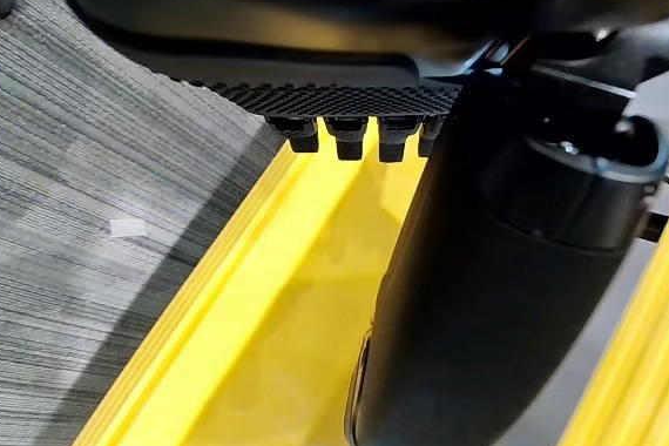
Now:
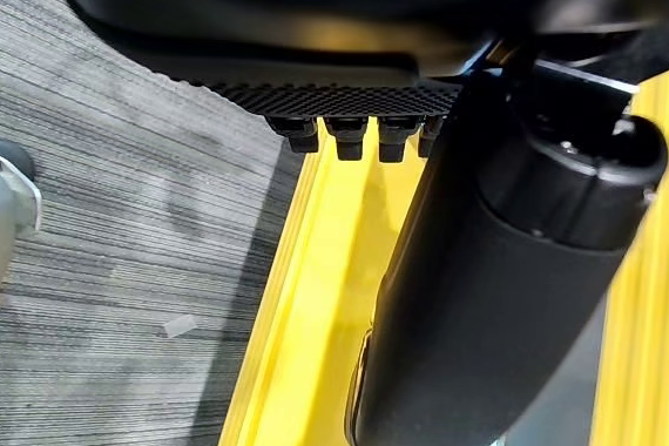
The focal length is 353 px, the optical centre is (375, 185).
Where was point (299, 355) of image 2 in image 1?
[244, 301]
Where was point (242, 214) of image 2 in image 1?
[231, 135]
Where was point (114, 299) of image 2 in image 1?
[64, 176]
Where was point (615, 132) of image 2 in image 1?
on the gripper
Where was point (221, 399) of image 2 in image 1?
[149, 315]
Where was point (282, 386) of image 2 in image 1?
[215, 327]
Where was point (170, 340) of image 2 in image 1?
[113, 239]
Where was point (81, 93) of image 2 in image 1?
out of view
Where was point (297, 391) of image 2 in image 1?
[229, 337]
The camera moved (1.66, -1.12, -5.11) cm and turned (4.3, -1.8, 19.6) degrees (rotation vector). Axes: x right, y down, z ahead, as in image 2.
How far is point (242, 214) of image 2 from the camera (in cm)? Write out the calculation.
In image 1: (231, 135)
Lens distortion: small
With the camera's turn undone = (231, 135) rotated by (-4.3, 1.8, -19.6) degrees = (240, 210)
Parallax in y = 210 − 214 = -4 px, too small to triangulate
Estimated depth ≈ 64.2 cm
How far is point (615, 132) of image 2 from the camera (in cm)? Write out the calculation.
In image 1: it moves with the camera, so can't triangulate
Estimated depth ≈ 5.9 cm
